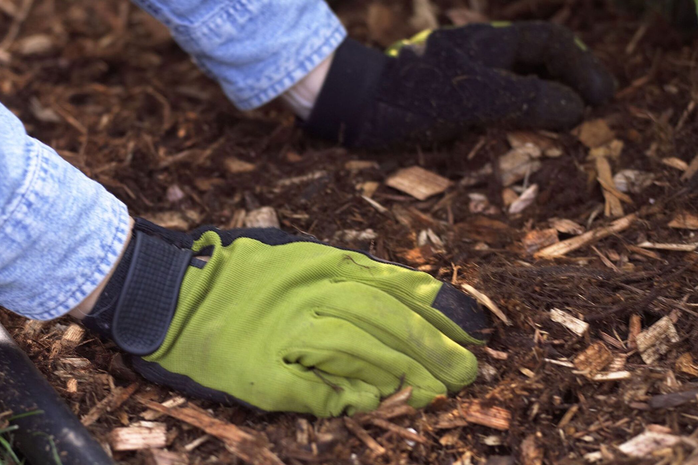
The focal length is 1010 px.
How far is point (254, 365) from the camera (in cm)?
54.8
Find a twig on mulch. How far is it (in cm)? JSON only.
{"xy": [229, 439], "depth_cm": 54.6}
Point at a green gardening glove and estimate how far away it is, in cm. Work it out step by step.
Pixel: (286, 322)
Opposite edges: (101, 294), (481, 342)
Size in the image = sqrt((481 - 101)^2 + (342 - 294)^2) = 383 px
True size ≈ 21.4 cm
Distance from the camera = focal length * true size / size in the image = 1010 * 21.4 / 383 = 56.4 cm
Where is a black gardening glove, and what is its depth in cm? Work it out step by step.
Pixel: (459, 84)
Opposite edges: (315, 104), (603, 69)
Size in the image = sqrt((603 - 315)^2 + (104 - 69)^2) = 290 px
True size ≈ 20.9 cm
Distance from the camera = focal length * true size / size in the image = 1010 * 20.9 / 290 = 72.8 cm
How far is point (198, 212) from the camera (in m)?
0.72
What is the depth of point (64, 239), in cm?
53.8
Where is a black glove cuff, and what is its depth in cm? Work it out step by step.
Pixel: (140, 294)
Opposite edges: (118, 345), (165, 240)
Size in the image = sqrt((165 - 118)^2 + (345 - 240)^2) = 115 px
True size ≈ 6.4 cm
Distance from the camera = focal length * true size / size in the image = 1010 * 6.4 / 115 = 56.2 cm
